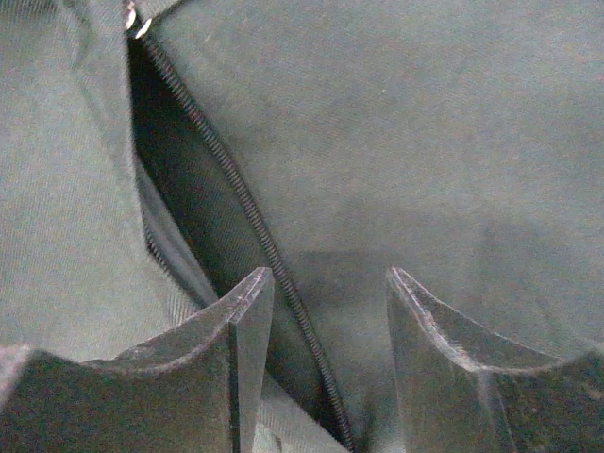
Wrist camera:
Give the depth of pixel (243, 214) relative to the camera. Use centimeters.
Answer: Around 16.4 centimeters.
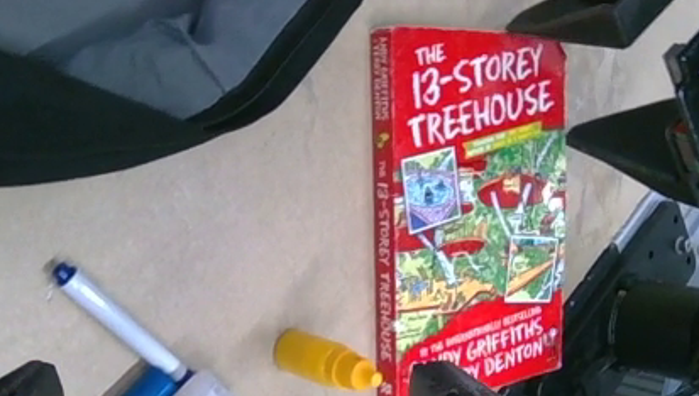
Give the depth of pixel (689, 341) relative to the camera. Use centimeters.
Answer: Around 46.4 centimeters.
